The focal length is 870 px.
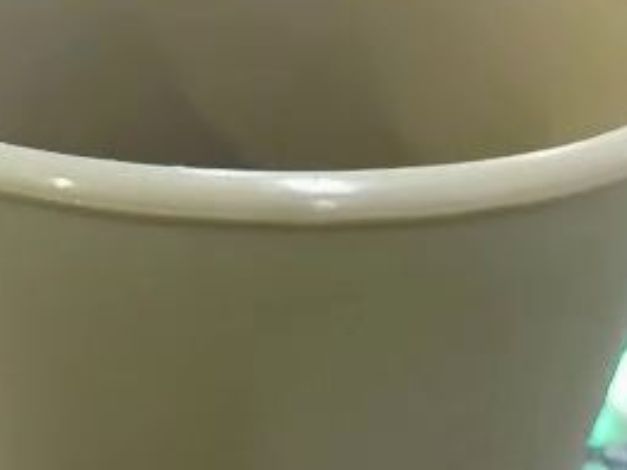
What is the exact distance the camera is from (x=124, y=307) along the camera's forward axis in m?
0.051

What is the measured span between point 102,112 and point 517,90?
0.168 ft

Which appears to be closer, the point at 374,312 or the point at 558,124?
the point at 374,312

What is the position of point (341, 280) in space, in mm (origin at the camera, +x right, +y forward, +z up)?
(2, 50, -3)

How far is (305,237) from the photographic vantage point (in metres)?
0.048

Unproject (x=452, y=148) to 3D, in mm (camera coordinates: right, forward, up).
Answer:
(18, 112, 11)

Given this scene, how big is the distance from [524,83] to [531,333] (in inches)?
1.95

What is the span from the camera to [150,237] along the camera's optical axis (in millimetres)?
48

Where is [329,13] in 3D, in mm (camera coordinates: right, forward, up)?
(2, 111, 28)

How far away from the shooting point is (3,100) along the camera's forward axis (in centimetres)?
9.7

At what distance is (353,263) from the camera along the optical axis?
5.0 cm

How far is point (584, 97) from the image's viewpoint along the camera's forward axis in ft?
0.305

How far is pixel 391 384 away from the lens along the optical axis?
0.184 ft

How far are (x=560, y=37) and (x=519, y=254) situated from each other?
50 mm

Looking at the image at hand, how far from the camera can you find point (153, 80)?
0.111 meters

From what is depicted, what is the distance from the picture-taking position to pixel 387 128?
11.6cm

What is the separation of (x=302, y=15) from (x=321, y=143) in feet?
0.058

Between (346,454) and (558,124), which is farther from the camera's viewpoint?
(558,124)

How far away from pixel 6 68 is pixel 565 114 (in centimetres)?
6.4

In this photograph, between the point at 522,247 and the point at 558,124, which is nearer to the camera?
the point at 522,247

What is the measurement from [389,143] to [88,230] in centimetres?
7.3
